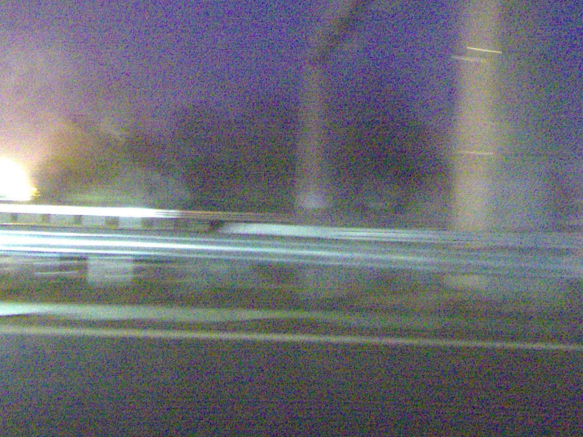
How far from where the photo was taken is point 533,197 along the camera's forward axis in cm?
733

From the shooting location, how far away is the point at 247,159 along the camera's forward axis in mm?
37922

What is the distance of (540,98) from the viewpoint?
24.2 ft

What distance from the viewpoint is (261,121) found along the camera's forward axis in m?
33.8

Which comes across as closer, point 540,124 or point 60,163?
point 540,124

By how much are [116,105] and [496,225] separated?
98.1 feet

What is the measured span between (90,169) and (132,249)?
27330 millimetres

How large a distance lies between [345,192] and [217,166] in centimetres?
1230

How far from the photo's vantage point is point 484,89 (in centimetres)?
723

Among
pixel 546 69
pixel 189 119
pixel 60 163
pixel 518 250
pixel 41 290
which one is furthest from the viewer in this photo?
pixel 189 119

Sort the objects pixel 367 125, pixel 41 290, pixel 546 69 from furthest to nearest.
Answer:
1. pixel 367 125
2. pixel 546 69
3. pixel 41 290

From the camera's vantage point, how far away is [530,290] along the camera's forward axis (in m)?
7.32

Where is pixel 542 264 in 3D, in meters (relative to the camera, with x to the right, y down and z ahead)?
(2.94, 0.51, 6.87)

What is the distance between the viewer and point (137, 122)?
3324cm

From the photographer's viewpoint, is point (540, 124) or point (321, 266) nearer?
point (321, 266)

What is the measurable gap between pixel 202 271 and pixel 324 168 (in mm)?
14906

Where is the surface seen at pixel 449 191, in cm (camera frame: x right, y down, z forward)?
(925, -158, 3350)

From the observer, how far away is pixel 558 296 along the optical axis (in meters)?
7.61

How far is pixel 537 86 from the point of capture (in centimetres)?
731

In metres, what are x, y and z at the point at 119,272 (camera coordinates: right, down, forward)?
(-2.43, 0.73, 7.27)

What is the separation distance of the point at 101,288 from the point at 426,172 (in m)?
30.0

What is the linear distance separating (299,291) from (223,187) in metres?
31.3

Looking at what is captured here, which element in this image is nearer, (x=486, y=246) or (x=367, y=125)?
(x=486, y=246)
